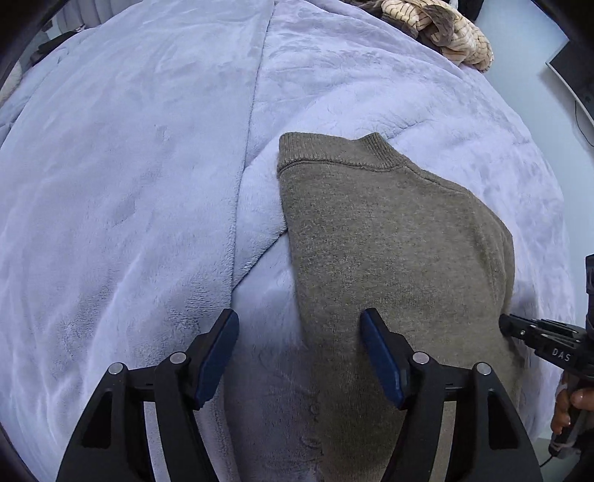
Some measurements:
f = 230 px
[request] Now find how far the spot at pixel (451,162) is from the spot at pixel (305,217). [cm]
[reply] approx 21 centimetres
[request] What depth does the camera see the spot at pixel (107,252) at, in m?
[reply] About 0.13 metres.
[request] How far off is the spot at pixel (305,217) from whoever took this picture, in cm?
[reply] 14 centimetres, roughly.
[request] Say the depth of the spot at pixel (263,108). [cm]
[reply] The spot at pixel (263,108) sits about 19 centimetres away.
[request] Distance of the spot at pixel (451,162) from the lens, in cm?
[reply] Somewhere near 21 centimetres.
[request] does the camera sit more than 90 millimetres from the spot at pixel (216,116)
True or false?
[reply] True
